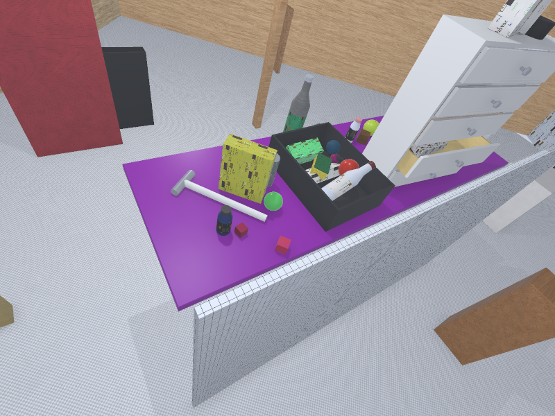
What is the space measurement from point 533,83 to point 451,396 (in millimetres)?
1661

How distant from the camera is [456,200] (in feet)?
2.586

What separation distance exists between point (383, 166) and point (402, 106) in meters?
0.237

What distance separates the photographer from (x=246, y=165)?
3.003 feet

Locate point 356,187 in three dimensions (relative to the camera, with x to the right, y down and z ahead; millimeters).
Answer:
(326, -85, 1200)

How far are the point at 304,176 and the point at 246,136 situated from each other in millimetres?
1863

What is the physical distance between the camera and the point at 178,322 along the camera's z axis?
1.590 m

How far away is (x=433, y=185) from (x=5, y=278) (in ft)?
7.282

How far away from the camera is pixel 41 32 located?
156.8 cm

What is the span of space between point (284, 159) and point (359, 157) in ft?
1.024

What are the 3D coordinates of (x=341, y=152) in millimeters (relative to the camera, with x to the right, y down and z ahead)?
(273, -238, 1232)

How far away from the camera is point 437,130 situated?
3.345ft

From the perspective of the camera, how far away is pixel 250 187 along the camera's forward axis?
38.70 inches

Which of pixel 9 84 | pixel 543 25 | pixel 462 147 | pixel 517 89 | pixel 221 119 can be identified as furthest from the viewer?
pixel 221 119

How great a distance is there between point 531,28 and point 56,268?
235.5cm

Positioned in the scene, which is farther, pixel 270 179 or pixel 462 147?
pixel 462 147

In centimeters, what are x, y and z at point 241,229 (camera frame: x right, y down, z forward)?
(-11.4, 6.8, 90.7)

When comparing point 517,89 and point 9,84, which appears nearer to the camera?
point 517,89

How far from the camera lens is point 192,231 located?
0.899 meters

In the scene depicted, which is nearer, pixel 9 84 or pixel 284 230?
pixel 284 230

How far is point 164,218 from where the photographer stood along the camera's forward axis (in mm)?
905

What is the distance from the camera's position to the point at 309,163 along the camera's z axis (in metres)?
1.227

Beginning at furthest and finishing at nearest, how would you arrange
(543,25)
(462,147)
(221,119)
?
(221,119), (462,147), (543,25)
